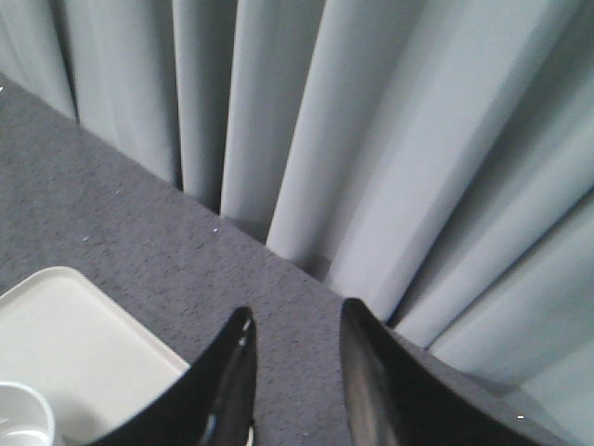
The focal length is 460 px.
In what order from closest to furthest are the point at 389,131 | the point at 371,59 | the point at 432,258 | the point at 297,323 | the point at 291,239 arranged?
the point at 371,59, the point at 389,131, the point at 432,258, the point at 297,323, the point at 291,239

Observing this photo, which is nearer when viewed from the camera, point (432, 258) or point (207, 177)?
point (432, 258)

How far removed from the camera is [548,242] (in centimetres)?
38.2

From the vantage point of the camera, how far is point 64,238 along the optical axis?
21.88 inches

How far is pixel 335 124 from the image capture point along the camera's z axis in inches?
17.32

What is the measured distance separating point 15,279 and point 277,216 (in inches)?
11.80

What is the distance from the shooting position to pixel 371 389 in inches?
3.06

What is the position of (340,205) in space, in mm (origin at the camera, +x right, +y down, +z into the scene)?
(54, -8, 536)

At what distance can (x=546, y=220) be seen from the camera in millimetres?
363

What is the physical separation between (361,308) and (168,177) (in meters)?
0.58

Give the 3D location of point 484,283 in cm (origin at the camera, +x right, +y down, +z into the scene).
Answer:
(17.9, 6.7, 43.3)

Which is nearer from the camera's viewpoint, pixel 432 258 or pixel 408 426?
pixel 408 426

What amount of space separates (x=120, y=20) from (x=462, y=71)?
367 millimetres

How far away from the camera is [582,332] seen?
448mm

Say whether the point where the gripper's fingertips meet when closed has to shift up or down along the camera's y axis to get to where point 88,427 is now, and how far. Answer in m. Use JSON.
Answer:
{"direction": "down", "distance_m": 0.164}

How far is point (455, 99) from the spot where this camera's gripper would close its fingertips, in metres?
0.29

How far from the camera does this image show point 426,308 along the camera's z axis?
49.6 centimetres

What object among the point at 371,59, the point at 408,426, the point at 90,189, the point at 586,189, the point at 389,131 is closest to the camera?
the point at 408,426

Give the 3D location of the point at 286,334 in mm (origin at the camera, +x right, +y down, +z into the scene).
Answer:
(-9, 138, 515)

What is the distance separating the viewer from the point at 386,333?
9.4 centimetres

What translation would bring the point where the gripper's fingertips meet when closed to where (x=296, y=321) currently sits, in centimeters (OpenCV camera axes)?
(0.0, 9.5, 41.2)

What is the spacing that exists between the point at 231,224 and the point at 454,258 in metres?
0.29

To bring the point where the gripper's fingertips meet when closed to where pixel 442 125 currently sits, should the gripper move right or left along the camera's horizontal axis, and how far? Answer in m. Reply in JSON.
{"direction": "right", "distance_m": 0.116}

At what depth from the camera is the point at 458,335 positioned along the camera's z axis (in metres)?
0.49

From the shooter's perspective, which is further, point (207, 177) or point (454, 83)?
point (207, 177)

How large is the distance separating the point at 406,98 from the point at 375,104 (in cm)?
3.2

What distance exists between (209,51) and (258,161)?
0.14m
